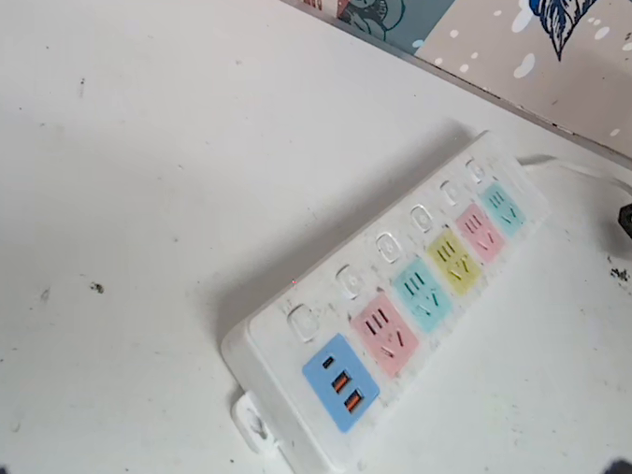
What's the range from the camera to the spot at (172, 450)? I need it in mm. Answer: approximately 293 millimetres
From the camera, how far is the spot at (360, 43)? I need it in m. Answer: approximately 0.519 metres
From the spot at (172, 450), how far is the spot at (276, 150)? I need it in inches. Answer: approximately 7.3 inches
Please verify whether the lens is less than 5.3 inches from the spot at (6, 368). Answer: no
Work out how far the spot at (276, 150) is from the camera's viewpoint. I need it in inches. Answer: approximately 16.1 inches
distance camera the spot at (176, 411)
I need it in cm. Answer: approximately 30.1 centimetres
